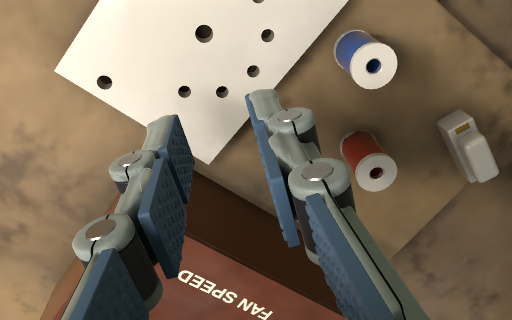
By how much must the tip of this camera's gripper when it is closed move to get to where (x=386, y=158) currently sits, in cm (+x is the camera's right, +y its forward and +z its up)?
(8.2, 6.1, -0.3)

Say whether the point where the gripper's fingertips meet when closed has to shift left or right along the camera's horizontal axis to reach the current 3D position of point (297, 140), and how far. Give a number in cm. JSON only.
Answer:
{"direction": "right", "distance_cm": 2.7}

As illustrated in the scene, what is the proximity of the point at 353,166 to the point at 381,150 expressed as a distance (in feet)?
0.056

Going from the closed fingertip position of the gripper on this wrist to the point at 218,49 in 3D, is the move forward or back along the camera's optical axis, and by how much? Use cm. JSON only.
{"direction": "forward", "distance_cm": 5.3}

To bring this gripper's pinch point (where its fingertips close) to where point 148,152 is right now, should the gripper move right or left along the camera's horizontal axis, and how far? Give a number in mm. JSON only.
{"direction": "left", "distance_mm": 23}

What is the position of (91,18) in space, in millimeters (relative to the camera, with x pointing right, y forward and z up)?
(-77, 206, 66)

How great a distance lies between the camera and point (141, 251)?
11.8cm

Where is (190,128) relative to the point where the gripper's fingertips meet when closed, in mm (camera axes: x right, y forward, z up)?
(-22, 72, 14)

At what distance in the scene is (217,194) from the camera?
258mm

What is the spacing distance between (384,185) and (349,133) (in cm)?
4.0

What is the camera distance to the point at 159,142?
0.519 ft

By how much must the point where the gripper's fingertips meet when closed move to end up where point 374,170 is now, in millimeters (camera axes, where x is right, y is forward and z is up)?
(80, 74, -9)

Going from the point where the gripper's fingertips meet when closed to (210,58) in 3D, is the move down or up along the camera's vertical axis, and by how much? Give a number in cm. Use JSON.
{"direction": "up", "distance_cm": 4.8}

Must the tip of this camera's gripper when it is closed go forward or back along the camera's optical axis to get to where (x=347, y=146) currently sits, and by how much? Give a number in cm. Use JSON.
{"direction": "forward", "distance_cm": 8.5}

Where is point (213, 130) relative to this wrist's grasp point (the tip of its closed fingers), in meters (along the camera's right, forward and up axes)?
(-0.010, 0.075, 0.013)

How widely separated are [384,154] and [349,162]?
0.075ft

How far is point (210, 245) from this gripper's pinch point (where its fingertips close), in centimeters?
6.2

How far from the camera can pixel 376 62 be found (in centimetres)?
21.5

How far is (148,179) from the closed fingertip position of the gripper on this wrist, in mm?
40

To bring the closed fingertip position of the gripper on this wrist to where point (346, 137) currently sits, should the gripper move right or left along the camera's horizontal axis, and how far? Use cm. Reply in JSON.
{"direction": "right", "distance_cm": 6.7}
